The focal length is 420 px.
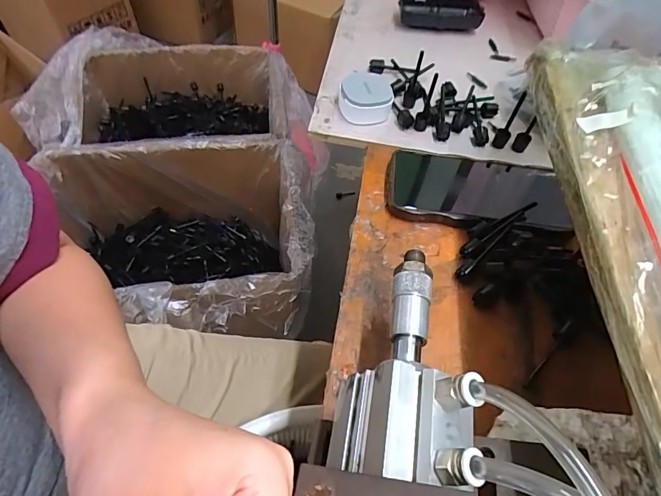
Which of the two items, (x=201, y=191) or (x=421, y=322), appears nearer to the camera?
(x=421, y=322)

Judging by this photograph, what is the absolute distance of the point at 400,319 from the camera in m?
0.242

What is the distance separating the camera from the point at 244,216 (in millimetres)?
912

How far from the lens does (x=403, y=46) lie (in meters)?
0.545

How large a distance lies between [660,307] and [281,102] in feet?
2.564

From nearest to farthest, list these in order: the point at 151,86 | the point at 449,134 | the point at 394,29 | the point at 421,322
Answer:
the point at 421,322 → the point at 449,134 → the point at 394,29 → the point at 151,86

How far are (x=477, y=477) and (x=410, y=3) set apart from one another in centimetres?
55.3

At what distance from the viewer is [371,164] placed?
0.407 m

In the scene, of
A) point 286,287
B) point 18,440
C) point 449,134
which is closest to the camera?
point 18,440

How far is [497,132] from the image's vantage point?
16.86 inches

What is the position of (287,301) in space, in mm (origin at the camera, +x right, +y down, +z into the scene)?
(-67, 82, 646)

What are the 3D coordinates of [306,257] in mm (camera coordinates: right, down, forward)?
(-37, 15, 645)

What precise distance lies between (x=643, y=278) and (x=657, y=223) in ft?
0.098

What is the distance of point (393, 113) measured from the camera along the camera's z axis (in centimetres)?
45.5

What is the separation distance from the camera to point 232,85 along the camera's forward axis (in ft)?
3.387

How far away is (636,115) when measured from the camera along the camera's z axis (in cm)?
22.9

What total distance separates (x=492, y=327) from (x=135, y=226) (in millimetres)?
776

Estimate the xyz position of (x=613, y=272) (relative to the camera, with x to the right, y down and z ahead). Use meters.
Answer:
(0.126, 0.011, 0.187)

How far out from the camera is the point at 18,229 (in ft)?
0.822

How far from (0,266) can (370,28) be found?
488 millimetres

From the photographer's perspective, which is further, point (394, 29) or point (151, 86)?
point (151, 86)

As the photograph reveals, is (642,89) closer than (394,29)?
Yes

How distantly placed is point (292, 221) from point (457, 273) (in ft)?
1.276
